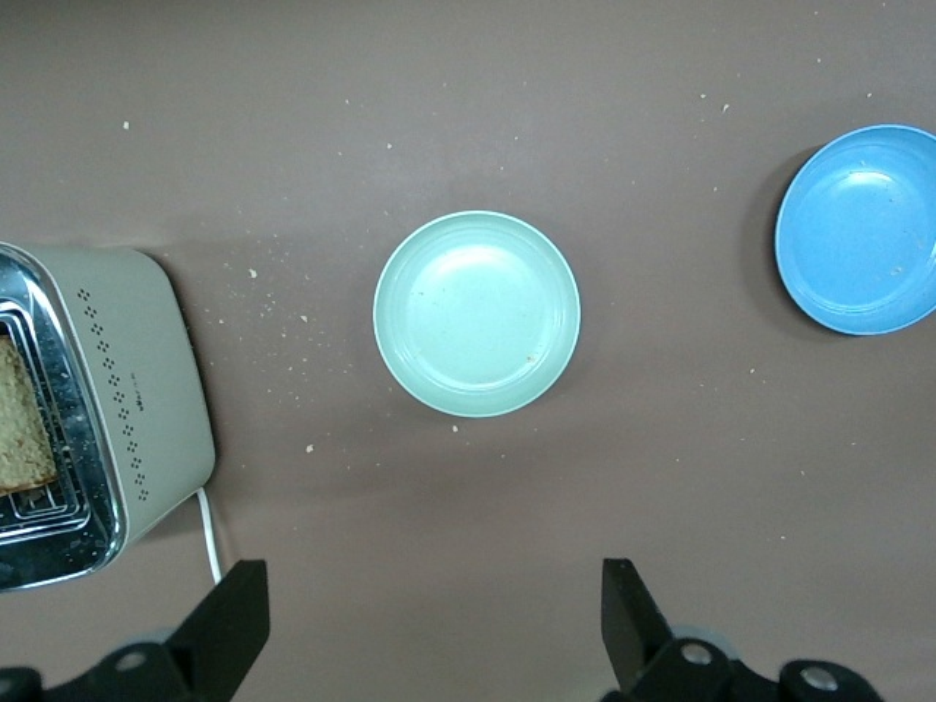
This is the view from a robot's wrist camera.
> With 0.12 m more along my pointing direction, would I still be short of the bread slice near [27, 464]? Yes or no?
Yes
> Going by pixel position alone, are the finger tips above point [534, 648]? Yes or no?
Yes
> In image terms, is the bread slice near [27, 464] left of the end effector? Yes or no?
Yes
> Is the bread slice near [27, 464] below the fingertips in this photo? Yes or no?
No
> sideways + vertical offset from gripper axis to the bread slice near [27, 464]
Left: 0.298 m, down: 0.031 m
